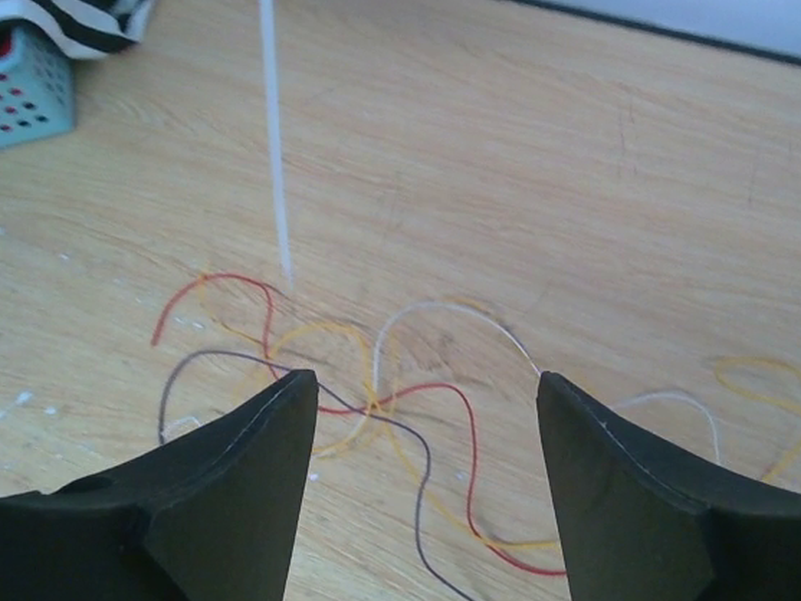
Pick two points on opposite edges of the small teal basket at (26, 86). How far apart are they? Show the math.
Real size ≈ 9.0 cm
Opposite edges: (27, 26), (27, 141)
Size in pixels = 141 − 26 = 115 px
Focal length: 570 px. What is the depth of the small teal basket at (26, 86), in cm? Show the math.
Depth = focal length × real size / size in pixels = 570 × 9.0 / 115 = 44.6 cm
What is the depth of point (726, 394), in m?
0.37
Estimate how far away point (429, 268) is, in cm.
41.8
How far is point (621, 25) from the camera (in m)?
0.53
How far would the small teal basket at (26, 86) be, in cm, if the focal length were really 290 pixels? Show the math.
Depth = focal length × real size / size in pixels = 290 × 9.0 / 115 = 22.7 cm
